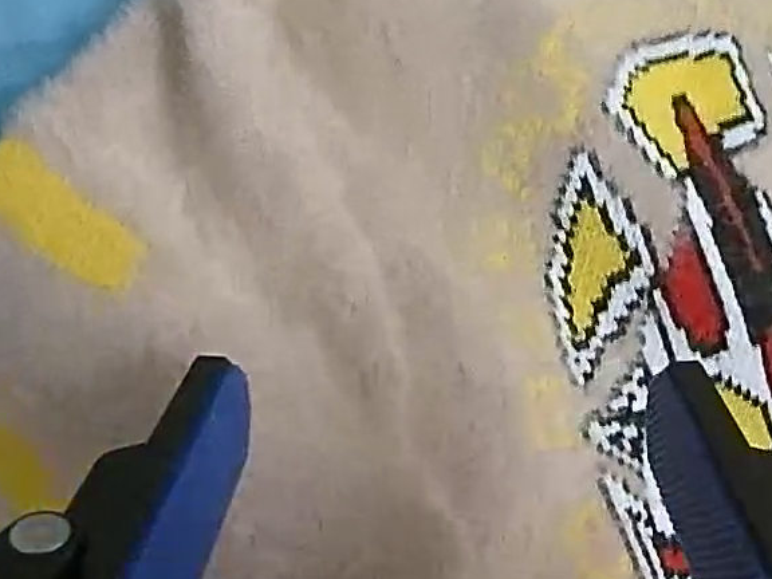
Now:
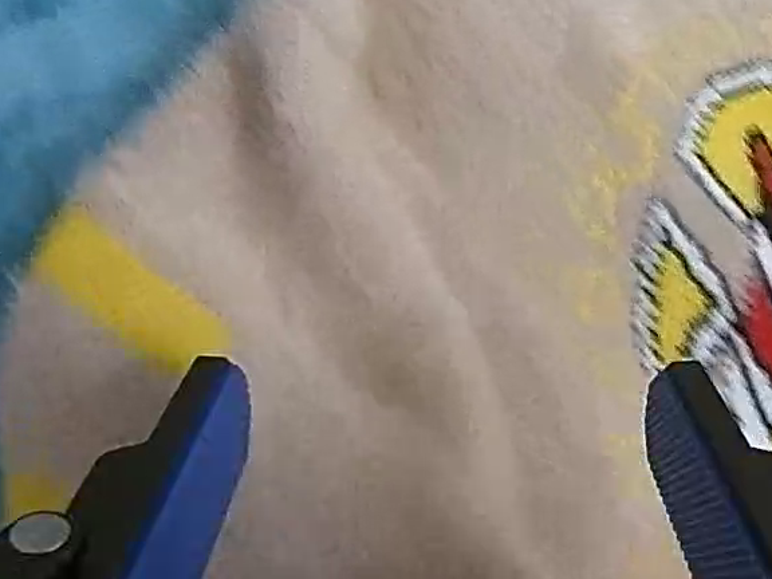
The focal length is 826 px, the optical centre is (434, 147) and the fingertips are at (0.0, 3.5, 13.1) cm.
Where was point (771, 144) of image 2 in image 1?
[697, 110]
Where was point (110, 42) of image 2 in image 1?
out of view
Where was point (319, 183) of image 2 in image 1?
[234, 122]
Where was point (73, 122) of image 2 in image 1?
[25, 69]
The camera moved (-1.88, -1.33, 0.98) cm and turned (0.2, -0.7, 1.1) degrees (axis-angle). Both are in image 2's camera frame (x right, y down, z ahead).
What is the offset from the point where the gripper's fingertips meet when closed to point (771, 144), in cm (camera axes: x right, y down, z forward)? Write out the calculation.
In image 1: (697, 110)
Lens distortion: too large to triangulate
Depth by eye ≈ 24.5 cm
Right of the camera ≈ 10.6 cm
Down from the camera ≈ -0.1 cm
From the fingertips = (right, down, depth) − fingertips = (10.6, -0.1, 24.5) − (0.0, 3.5, 13.1) = (10.6, -3.6, 11.4) cm
Would the fingertips close on that exact spot? no
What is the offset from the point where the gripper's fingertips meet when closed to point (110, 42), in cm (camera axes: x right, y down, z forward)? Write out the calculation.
In image 1: out of view, so can't triangulate
Depth by eye ≈ 23.1 cm
Right of the camera ≈ -9.6 cm
Down from the camera ≈ -3.1 cm
From the fingertips = (right, down, depth) − fingertips = (-9.6, -3.1, 23.1) − (0.0, 3.5, 13.1) = (-9.6, -6.6, 10.0) cm
Would the fingertips close on that exact spot? no
